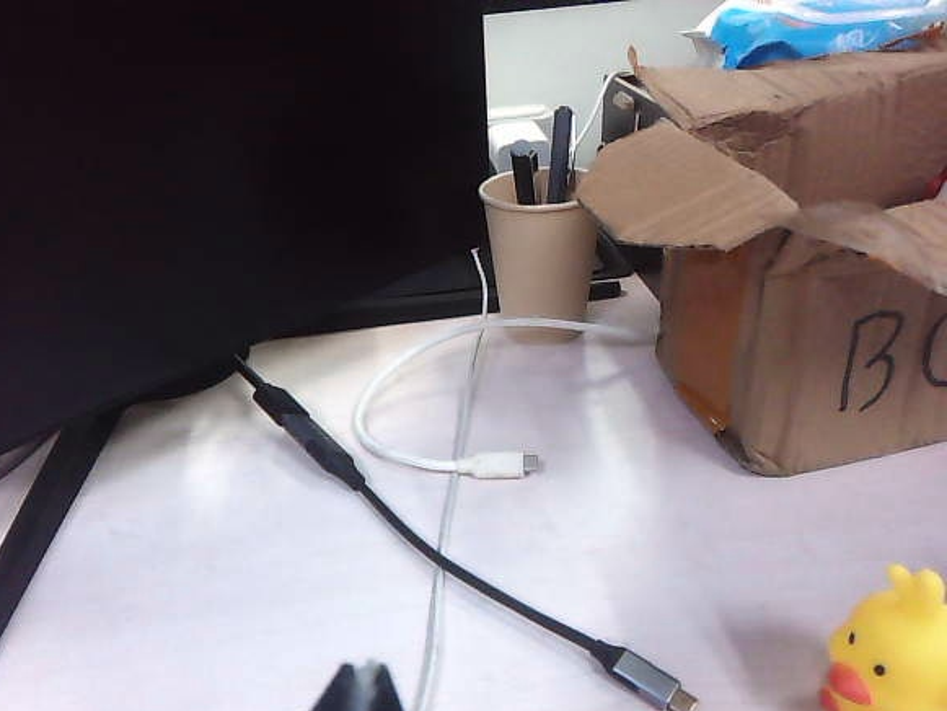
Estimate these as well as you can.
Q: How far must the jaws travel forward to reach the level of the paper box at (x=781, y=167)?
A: Around 311 mm to go.
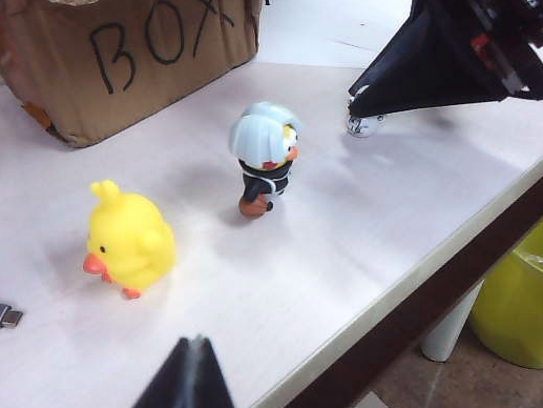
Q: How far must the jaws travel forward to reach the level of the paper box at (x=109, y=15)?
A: Around 245 mm to go.
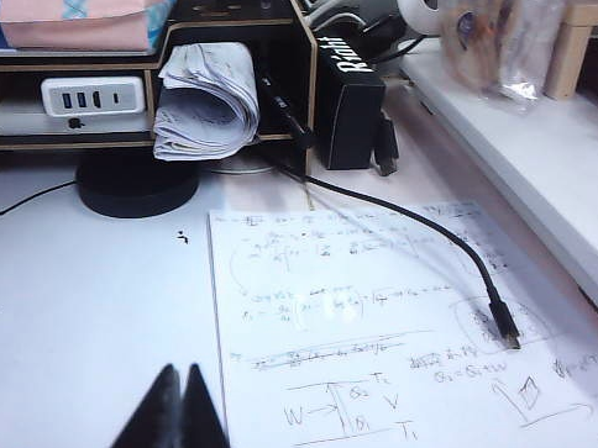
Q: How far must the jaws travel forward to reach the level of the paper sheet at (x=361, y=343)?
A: Around 154 mm to go.
